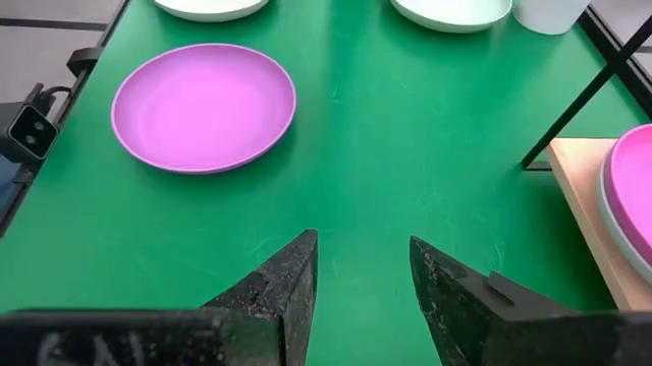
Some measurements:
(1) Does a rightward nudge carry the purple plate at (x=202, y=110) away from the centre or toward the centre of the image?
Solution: toward the centre
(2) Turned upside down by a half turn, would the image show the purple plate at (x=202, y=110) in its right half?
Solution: yes
